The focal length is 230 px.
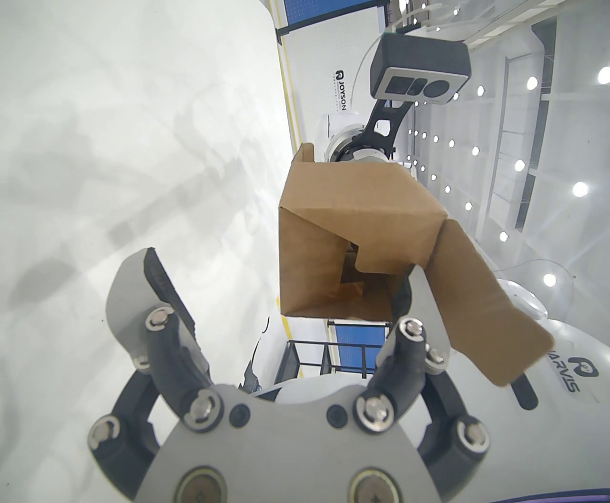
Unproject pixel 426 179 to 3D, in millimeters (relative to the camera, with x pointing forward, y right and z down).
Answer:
(6092, 3688, -2078)

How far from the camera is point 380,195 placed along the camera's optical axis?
4.61 inches

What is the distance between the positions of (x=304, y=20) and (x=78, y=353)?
10.668 feet

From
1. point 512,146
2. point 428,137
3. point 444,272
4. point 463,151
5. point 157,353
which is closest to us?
point 157,353

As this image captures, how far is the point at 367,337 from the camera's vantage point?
386.2 centimetres

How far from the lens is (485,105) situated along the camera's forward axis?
164.91 inches

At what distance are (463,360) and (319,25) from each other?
10.399 ft

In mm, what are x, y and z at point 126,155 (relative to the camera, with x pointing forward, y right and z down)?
(181, -136, -83)

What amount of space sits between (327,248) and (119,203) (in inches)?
6.60

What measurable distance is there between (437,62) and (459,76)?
0.063 ft

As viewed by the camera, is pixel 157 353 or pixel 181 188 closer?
pixel 157 353

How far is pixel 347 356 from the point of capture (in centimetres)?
366.8

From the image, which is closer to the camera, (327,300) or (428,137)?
(327,300)

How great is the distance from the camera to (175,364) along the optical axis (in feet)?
0.220

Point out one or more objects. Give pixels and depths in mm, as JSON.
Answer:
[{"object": "brown corrugated cardboard carton", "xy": [362, 210], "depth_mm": 107}]

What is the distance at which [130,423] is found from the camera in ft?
0.216

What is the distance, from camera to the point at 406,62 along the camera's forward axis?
0.493 ft

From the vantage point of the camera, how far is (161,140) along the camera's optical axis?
217 millimetres
